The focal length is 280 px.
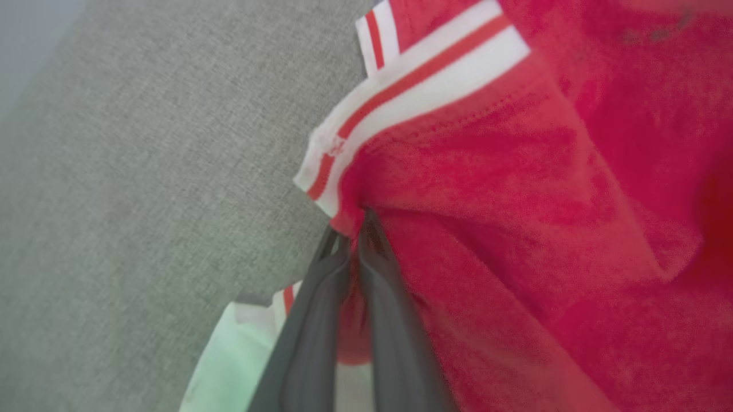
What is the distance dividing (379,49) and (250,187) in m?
0.075

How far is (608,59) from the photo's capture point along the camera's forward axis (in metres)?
0.095

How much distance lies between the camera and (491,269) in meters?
0.090

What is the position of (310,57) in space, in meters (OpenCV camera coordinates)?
(-0.023, -0.059, 0.118)

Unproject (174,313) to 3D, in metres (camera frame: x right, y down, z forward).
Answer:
(-0.073, 0.046, 0.105)

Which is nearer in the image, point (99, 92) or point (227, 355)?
point (227, 355)

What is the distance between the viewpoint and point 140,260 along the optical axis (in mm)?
110

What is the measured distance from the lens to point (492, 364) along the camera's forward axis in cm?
8.4

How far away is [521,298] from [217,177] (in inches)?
4.70

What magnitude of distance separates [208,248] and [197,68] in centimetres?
8.0

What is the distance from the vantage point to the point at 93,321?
10.8 cm

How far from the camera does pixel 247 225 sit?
10.8cm

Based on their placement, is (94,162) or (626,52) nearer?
(626,52)

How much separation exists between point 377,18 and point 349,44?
0.015 metres

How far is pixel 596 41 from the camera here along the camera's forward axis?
9.6cm

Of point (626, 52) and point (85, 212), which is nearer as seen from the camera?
point (626, 52)

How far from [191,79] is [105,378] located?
129 mm

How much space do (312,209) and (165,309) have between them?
69mm

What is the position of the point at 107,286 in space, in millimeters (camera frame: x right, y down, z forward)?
(-105, 38, 110)

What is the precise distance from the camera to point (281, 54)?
0.393 feet

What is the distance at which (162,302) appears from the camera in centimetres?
10.6
